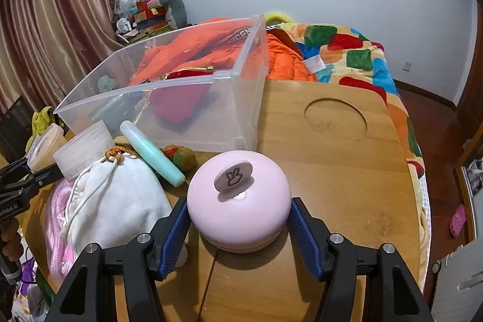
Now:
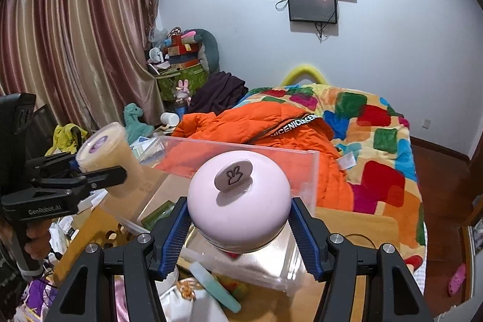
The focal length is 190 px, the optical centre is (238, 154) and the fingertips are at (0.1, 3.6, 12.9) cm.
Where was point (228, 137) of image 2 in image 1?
[183, 47]
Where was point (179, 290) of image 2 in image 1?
[105, 156]
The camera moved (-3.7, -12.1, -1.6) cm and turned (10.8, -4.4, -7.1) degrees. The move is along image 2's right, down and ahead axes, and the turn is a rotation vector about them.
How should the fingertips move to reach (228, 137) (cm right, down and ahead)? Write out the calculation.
In image 1: (183, 47)
Lens distortion: too large to triangulate
Depth by eye ≈ 37.4 cm
Right of the camera = (x − centre x) × depth ÷ focal length = (228 − 238) × 37.4 ÷ 190 = -2.0 cm
Down from the camera = (y − centre y) × depth ÷ focal length = (137 − 154) × 37.4 ÷ 190 = -3.3 cm
From the fingertips = (right, down, depth) − fingertips = (-2.0, -3.3, 37.4) − (0.1, 3.6, 12.9) = (-2.1, -6.9, 24.5) cm
Between the fingers? no
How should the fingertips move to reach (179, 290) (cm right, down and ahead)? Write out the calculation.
In image 1: (105, 156)
Lens distortion: too large to triangulate
Depth by eye ≈ 14.4 cm
Right of the camera ≈ -5.7 cm
Down from the camera ≈ 13.4 cm
From the fingertips = (right, down, depth) − fingertips = (-5.7, 13.4, 14.4) − (0.1, 3.6, 12.9) = (-5.8, 9.8, 1.5) cm
Between the fingers? no
